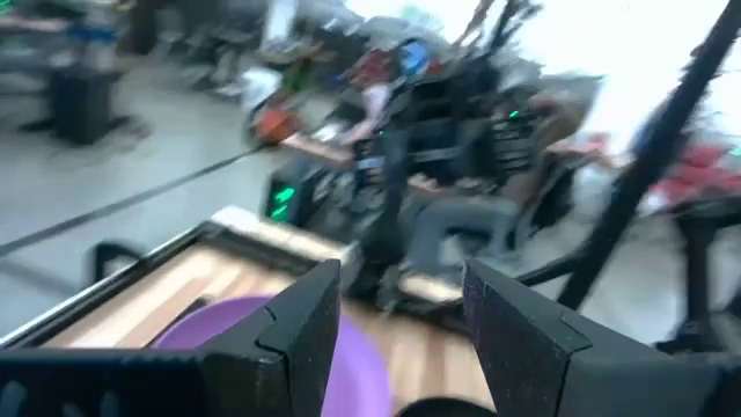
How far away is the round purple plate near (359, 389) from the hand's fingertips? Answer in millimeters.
Around 276 millimeters to the round purple plate near (359, 389).
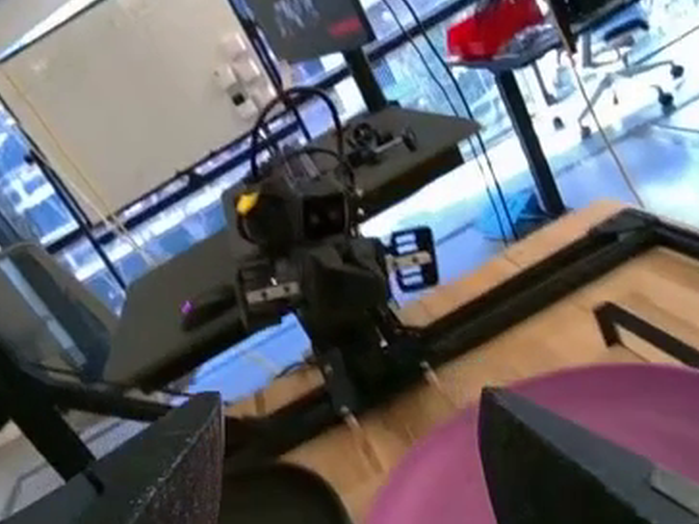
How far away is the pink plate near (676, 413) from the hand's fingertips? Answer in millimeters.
Around 272 millimeters to the pink plate near (676, 413).
